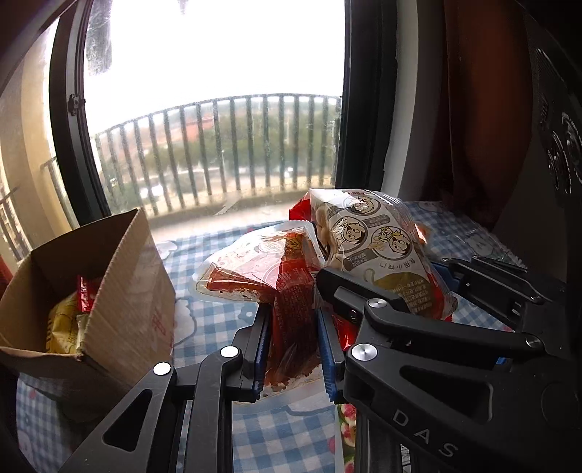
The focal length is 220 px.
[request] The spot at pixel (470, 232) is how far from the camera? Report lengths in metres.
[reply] 0.456m
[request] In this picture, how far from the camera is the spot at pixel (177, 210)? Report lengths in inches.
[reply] 23.3in
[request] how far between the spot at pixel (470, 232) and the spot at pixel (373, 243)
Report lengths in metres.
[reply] 0.553m
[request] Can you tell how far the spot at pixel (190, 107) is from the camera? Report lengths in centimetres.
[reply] 42.6cm
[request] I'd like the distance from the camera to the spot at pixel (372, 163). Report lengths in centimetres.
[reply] 58.6cm
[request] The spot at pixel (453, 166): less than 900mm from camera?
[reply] yep
